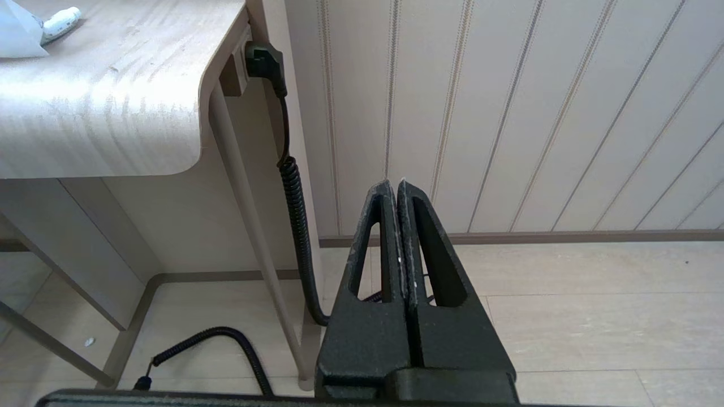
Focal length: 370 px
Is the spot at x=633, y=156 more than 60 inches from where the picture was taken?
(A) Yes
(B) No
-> (B)
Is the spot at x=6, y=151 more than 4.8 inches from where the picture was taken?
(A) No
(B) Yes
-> (B)
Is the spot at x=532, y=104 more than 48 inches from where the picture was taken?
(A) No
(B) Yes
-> (A)
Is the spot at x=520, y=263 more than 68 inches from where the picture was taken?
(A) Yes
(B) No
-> (B)
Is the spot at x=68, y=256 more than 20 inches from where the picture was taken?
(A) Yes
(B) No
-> (A)
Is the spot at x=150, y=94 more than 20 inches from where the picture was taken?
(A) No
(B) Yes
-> (A)
